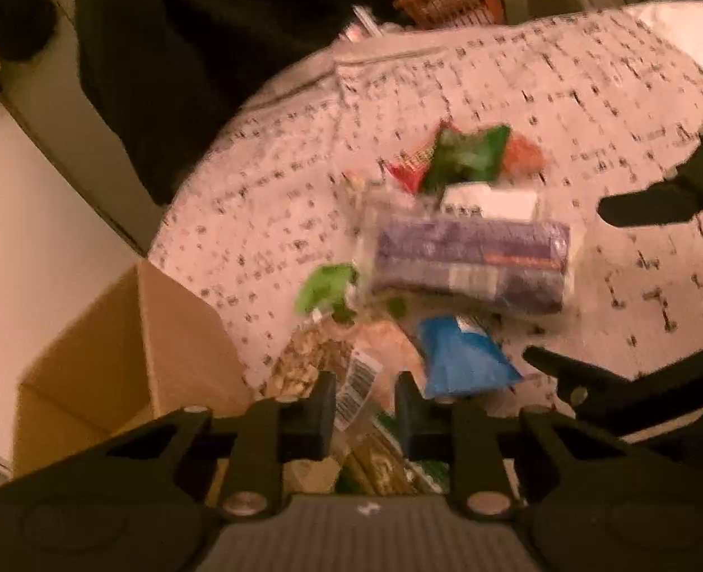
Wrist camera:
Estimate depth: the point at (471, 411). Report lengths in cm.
9.6 centimeters.
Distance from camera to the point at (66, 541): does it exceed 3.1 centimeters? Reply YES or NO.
YES.
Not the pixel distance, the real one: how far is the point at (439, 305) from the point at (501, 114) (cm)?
18.5 centimeters.
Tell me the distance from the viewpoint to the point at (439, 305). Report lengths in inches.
8.5 inches.
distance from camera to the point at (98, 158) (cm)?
115.9 centimeters.
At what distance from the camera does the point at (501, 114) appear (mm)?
299 millimeters.
